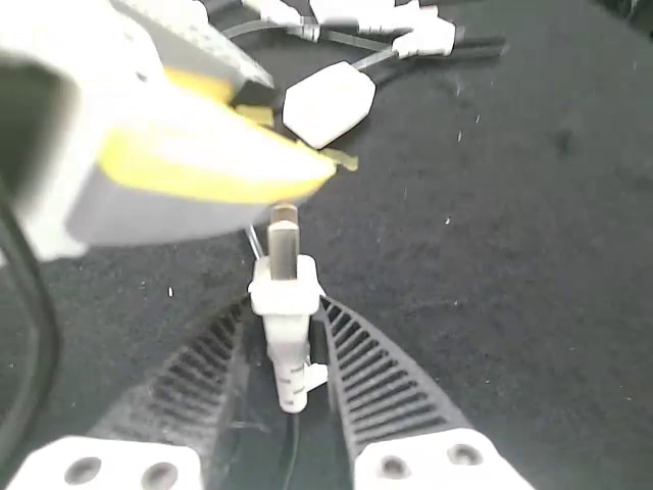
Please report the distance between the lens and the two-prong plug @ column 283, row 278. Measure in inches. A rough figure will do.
about 4 in
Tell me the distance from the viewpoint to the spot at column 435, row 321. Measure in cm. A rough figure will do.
about 21 cm
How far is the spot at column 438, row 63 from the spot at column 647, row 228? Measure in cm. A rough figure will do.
about 15 cm
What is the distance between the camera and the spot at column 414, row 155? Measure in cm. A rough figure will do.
about 26 cm
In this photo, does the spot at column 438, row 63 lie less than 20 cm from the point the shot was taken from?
no
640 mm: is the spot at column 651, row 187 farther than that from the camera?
no
